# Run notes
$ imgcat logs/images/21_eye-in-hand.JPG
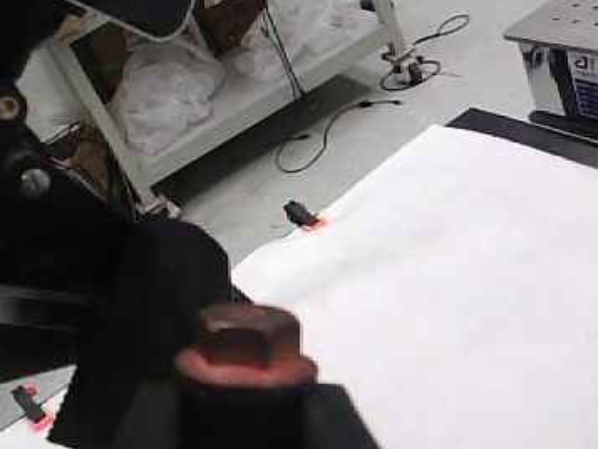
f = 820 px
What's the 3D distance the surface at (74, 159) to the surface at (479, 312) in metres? 2.03 meters
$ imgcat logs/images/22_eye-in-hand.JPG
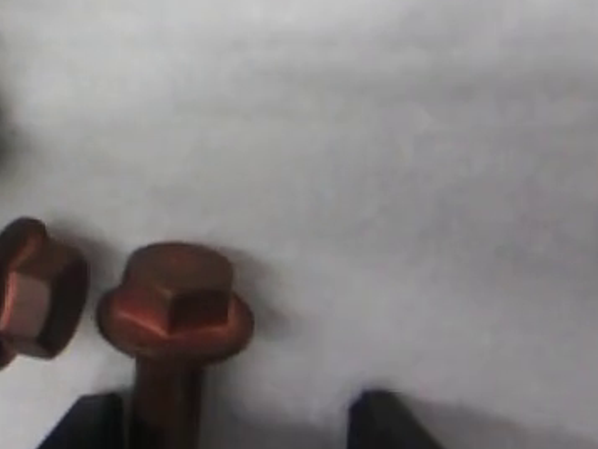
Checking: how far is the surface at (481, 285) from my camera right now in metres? 0.11 meters
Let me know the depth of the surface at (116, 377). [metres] 0.12 meters
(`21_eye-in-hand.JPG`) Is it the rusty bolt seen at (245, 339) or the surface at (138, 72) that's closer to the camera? the rusty bolt seen at (245, 339)
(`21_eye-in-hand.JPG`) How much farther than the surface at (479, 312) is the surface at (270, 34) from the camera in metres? 2.02 meters
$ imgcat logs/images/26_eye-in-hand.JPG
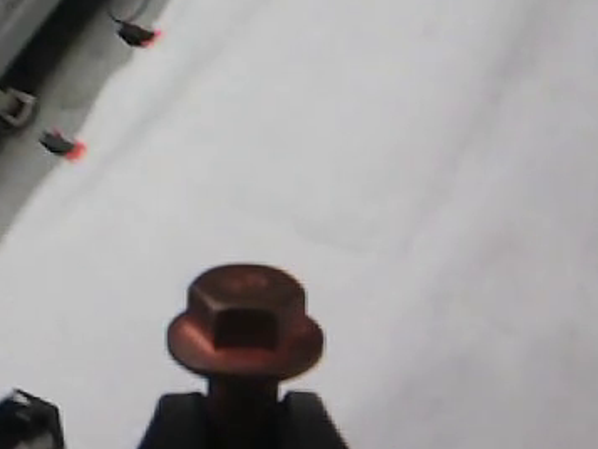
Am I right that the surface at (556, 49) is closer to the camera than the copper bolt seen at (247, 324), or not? no
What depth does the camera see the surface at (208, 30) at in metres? 0.70 meters
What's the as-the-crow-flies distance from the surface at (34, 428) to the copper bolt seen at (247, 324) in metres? 0.15 meters
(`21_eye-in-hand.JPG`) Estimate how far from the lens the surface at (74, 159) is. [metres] 2.44 meters
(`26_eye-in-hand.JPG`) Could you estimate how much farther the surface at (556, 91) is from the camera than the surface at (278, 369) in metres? 0.37 meters
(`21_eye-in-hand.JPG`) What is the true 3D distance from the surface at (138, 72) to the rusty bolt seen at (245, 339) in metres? 2.63 meters
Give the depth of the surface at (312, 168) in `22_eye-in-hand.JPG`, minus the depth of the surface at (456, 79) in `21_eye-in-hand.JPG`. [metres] -2.40 meters
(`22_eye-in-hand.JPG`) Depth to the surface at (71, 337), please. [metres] 0.11 meters
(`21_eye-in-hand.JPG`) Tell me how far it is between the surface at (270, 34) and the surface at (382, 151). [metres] 0.59 meters
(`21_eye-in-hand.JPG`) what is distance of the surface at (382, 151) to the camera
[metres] 2.34 meters
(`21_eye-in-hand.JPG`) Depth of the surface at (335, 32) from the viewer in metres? 2.60 meters
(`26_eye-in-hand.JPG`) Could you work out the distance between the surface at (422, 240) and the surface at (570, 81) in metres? 0.12 meters
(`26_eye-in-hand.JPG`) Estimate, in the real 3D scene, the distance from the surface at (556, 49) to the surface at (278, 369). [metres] 0.43 meters
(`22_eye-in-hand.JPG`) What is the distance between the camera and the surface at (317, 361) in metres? 0.12 meters
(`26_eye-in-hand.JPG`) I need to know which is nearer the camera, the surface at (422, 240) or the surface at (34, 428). the surface at (34, 428)
